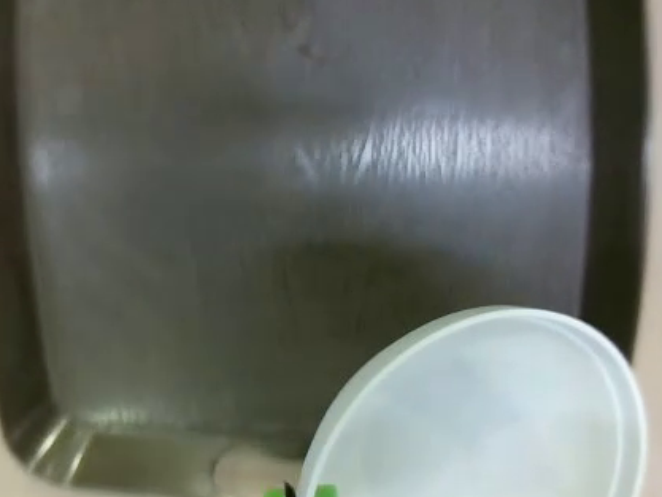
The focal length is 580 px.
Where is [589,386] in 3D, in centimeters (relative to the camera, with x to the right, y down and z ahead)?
(7.9, 3.9, 15.8)

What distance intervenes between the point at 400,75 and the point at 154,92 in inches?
3.77

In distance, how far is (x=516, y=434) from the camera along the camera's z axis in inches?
6.24

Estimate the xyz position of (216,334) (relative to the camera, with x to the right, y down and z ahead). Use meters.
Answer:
(-0.047, 0.036, 0.235)

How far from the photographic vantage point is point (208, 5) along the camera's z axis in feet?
0.678

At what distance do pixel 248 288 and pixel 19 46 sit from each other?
14.0cm

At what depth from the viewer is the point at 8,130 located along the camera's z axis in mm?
209

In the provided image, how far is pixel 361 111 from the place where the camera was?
0.221 meters

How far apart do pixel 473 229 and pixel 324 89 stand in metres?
0.083

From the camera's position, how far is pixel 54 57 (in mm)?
206

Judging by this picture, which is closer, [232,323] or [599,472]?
[599,472]

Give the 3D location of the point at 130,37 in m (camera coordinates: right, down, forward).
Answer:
(-0.076, -0.085, 0.207)

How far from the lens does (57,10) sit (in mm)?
201

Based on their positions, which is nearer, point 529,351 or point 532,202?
point 529,351

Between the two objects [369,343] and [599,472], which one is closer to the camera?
[599,472]

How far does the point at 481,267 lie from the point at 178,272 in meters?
0.127

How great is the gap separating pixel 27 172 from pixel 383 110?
14.6cm

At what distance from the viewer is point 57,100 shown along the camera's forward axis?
20.9cm

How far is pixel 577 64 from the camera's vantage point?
227mm

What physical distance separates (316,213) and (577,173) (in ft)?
0.378

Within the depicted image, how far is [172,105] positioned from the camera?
0.702ft
